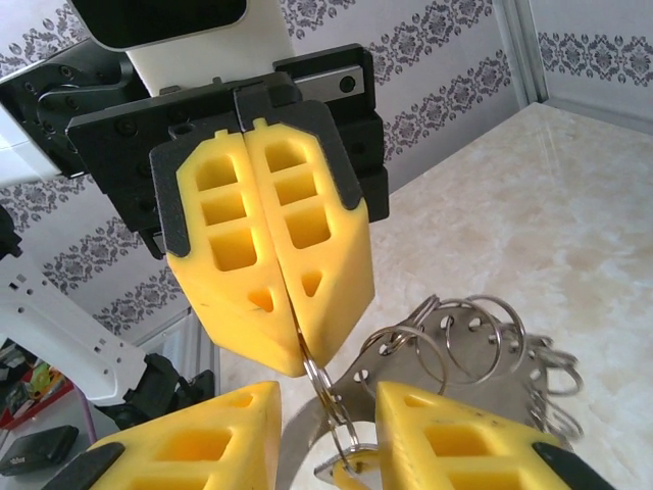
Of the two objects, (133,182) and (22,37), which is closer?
(133,182)

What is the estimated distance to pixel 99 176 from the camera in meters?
0.132

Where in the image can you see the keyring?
(464,332)

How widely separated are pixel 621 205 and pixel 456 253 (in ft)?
0.660

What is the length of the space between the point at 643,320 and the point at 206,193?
435 millimetres

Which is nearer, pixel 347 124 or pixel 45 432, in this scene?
pixel 347 124

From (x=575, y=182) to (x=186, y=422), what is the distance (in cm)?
60.7

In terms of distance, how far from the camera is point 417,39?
0.681 m

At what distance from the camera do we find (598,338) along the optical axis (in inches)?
15.10

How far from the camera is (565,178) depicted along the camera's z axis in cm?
55.6

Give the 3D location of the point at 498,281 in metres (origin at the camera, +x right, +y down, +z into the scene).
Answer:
(0.210, 0.039, 0.491)

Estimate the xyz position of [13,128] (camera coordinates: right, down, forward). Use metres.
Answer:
(-0.168, -0.065, 0.213)

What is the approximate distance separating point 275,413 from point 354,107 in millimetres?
113

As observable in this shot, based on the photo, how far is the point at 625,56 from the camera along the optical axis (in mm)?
553

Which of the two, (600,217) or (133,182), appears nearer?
(133,182)

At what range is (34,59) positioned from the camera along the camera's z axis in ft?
1.868

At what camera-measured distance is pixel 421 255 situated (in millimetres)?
593

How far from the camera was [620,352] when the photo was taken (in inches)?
14.38
